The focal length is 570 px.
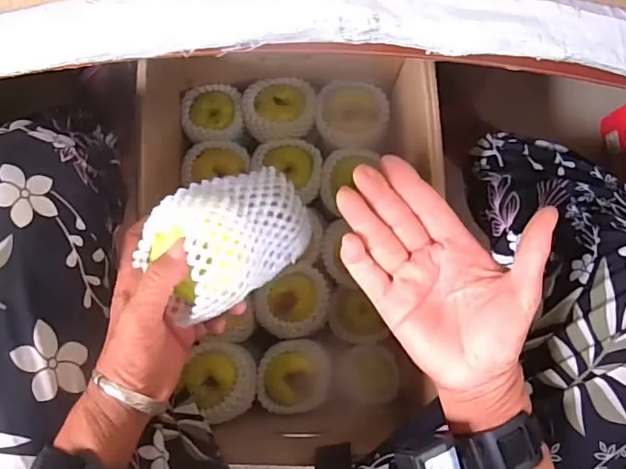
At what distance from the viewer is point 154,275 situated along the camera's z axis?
30.0 cm

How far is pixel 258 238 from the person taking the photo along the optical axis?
332mm

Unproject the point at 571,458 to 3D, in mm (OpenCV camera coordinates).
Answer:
(177, 145, 330)

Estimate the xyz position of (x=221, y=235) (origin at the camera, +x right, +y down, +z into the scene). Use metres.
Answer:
(-0.049, 0.000, 0.303)

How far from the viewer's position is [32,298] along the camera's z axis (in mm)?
302

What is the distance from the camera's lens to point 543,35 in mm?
332

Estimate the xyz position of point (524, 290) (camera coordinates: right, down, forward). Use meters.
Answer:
(0.120, 0.029, 0.303)

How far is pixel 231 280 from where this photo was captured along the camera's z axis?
31.4 cm

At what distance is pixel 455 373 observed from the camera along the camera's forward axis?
319mm

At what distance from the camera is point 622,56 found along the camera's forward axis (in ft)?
1.089

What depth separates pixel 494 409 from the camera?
315 millimetres

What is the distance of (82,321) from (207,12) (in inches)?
8.31

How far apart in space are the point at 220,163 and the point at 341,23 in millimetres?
320

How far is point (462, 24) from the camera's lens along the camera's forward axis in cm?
33.3
